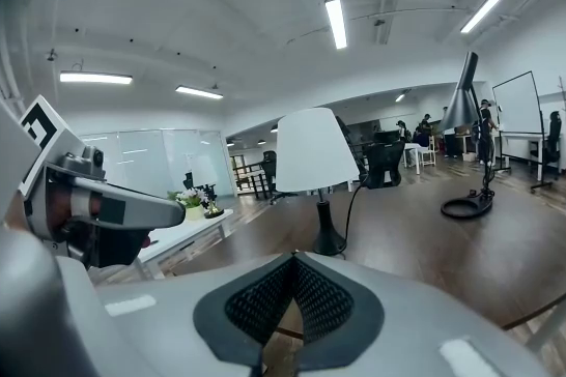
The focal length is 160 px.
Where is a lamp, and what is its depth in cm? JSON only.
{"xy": [315, 150], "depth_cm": 31.7}
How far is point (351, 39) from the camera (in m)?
2.721
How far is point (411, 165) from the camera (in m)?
3.951
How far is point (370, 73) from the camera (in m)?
3.144
